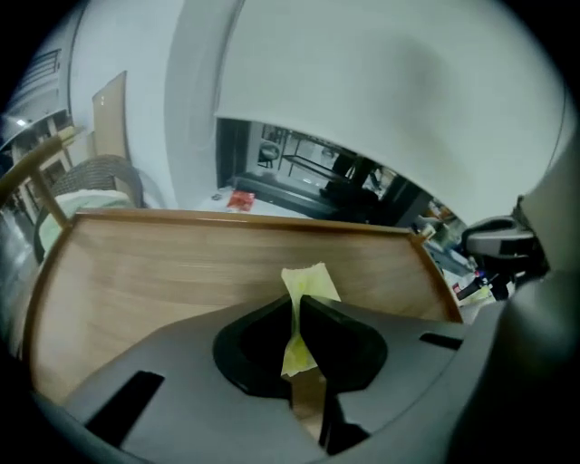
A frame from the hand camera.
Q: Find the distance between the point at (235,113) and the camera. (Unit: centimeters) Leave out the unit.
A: 37.9
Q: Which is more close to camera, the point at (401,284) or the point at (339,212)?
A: point at (401,284)
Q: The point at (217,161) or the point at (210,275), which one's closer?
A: point at (210,275)
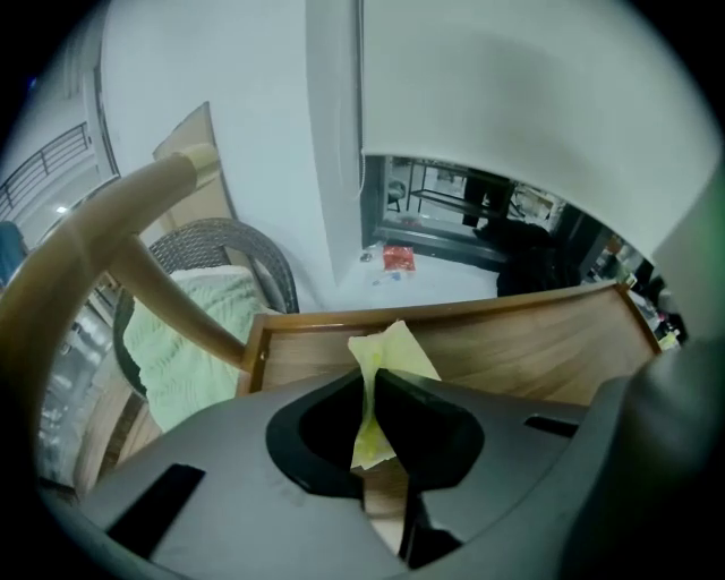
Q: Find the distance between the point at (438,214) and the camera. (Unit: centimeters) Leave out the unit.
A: 127.3
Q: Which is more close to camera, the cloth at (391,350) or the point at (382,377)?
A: point at (382,377)
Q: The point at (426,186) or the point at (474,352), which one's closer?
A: point at (474,352)
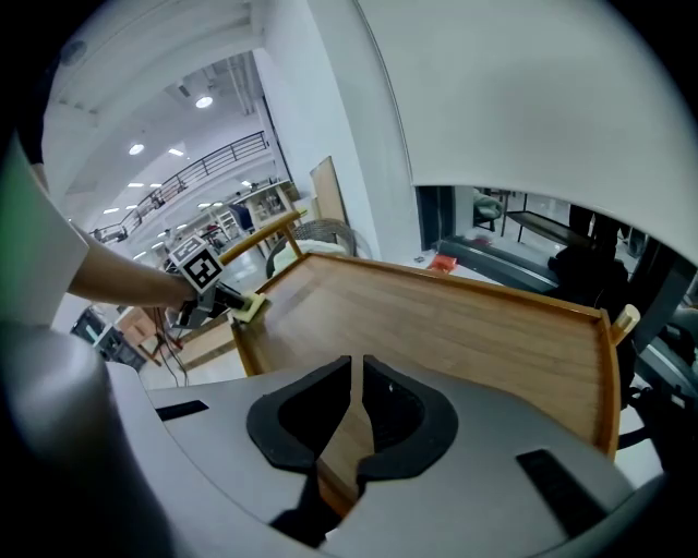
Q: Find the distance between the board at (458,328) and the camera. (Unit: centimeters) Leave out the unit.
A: 17.6
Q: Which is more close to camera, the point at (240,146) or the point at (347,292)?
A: point at (347,292)
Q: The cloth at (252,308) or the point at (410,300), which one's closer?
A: point at (410,300)
